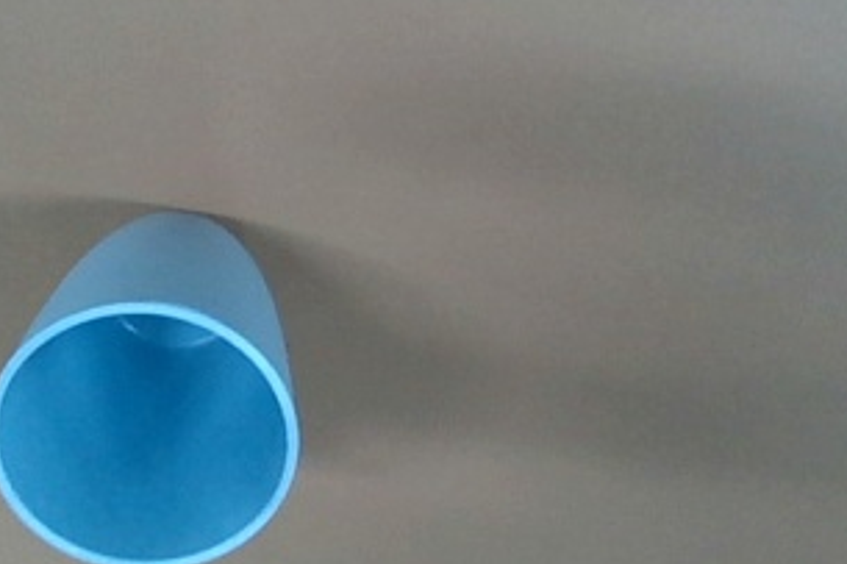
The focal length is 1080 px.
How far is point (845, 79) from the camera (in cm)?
34.2
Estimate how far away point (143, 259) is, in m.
0.295
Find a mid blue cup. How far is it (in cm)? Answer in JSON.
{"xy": [145, 437], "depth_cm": 32.7}
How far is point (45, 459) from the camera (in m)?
0.294
